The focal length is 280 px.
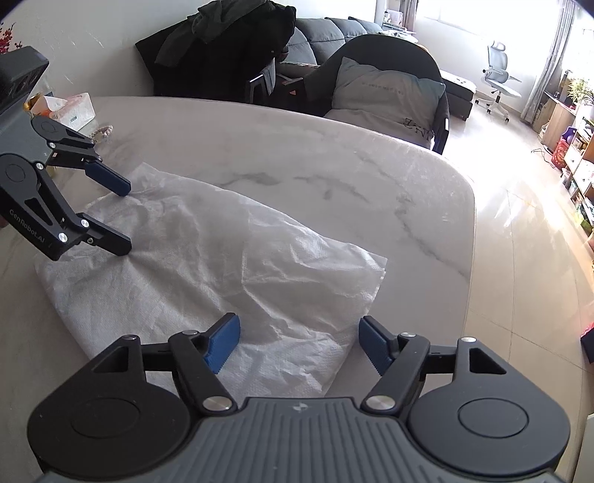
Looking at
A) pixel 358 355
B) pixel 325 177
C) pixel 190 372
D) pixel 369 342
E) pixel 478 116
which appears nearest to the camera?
pixel 190 372

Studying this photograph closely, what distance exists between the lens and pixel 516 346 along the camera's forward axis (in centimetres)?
93.7

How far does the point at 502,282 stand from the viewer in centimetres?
116.9

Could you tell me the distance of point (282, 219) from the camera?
0.738ft

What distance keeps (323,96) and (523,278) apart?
1.417 metres

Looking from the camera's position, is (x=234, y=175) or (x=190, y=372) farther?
(x=234, y=175)

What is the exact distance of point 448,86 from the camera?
7.881 feet

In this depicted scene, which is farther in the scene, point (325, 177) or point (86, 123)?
point (86, 123)

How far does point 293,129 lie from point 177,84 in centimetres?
97.4

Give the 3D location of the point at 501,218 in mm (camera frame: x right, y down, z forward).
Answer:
(1381, -267, 1504)

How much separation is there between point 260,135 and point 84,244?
0.801 feet

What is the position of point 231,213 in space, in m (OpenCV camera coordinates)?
(-0.059, -0.038, 0.233)

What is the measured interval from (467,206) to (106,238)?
1.119 feet

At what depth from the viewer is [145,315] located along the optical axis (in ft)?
0.546

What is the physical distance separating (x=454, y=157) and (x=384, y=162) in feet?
7.167

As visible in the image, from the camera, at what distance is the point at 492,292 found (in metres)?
1.131

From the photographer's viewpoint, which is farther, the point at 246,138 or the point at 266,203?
the point at 246,138

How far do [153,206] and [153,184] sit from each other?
0.041m

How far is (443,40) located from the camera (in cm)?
290.3

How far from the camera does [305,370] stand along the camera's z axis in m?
0.152

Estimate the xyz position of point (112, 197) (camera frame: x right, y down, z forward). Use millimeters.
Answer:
(-205, -66, 250)

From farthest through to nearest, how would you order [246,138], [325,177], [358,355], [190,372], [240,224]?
[246,138] > [325,177] > [240,224] > [358,355] > [190,372]

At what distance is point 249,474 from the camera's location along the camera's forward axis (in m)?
0.036
